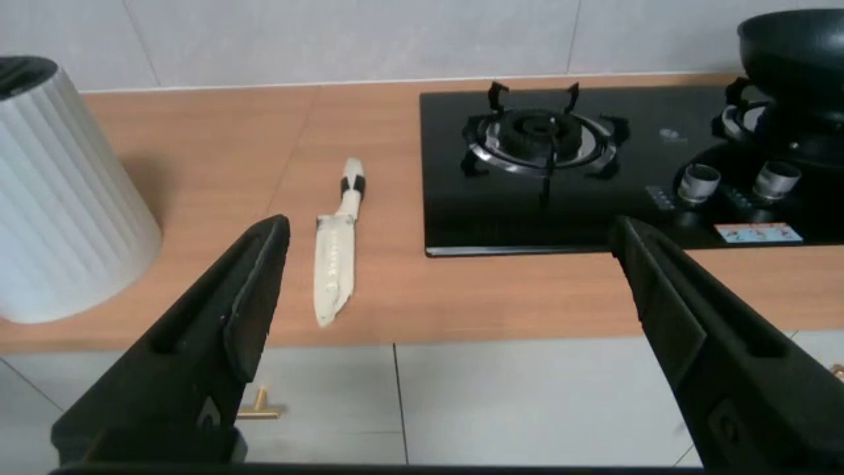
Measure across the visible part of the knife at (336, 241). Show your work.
True size ≈ 4.3 cm
Edges: (316, 239), (354, 243)
Size in the image = sqrt((354 - 316)^2 + (243 - 239)^2) = 38 px
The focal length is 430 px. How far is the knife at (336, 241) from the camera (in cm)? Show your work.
Distance = focal length * true size / size in the image = 430 * 4.3 / 38 = 48.7 cm
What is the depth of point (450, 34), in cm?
81.6
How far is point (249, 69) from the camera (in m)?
0.839
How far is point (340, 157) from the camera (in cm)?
63.8
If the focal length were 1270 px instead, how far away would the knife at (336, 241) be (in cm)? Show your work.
Distance = focal length * true size / size in the image = 1270 * 4.3 / 38 = 143.7 cm
